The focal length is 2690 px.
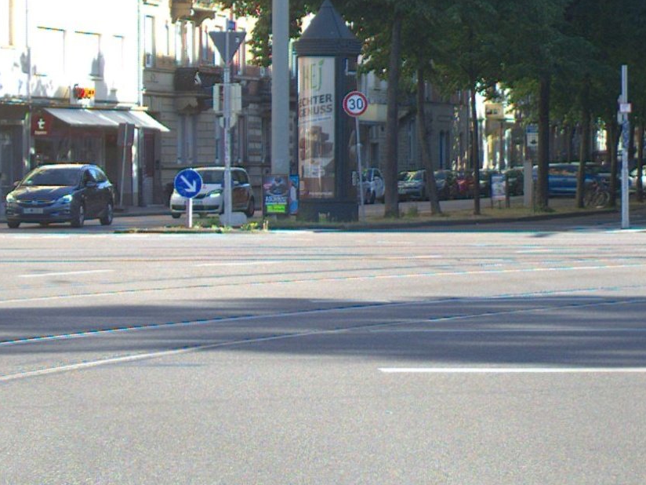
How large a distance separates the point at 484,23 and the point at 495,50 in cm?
570

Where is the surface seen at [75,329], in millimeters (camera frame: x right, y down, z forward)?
(-1868, 650, 20291)

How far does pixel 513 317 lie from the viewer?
21.8m

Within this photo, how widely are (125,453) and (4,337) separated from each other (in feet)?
23.5

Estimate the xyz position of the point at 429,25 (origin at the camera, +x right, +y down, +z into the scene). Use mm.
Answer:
(2914, -5895, 73410)

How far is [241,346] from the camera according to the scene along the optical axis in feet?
61.3

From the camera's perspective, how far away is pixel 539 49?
7947cm

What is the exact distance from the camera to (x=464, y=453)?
1279 centimetres

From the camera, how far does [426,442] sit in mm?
13322

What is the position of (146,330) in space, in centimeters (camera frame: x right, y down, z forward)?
(-135, 66, 2052)

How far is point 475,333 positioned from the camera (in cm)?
2024

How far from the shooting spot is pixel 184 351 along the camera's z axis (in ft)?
59.9

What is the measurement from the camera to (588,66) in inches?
3122

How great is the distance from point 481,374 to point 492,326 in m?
3.95

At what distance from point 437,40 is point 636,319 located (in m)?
52.8

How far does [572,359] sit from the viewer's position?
18.1 meters
